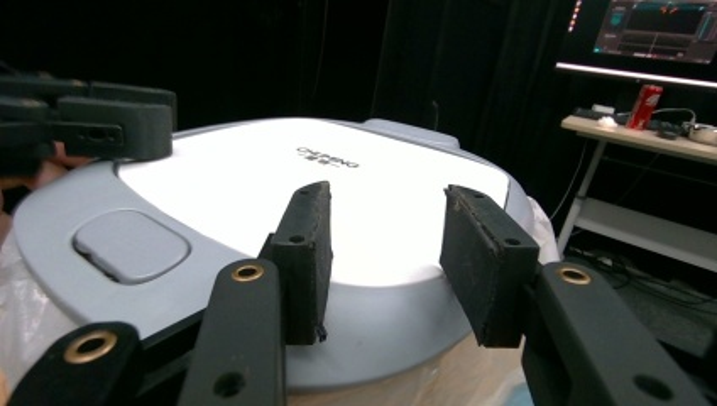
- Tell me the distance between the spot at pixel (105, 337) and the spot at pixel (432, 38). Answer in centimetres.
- 150.9 cm.
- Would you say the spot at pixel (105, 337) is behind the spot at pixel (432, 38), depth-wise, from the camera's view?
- No.
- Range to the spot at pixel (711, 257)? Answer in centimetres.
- 142.5 cm.
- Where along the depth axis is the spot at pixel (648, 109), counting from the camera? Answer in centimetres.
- 119.7 cm.
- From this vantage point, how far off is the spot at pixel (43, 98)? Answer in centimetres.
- 17.8 cm.
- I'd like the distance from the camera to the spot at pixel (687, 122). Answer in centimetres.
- 133.1 cm.
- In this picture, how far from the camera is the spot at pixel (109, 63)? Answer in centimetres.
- 95.2 cm.
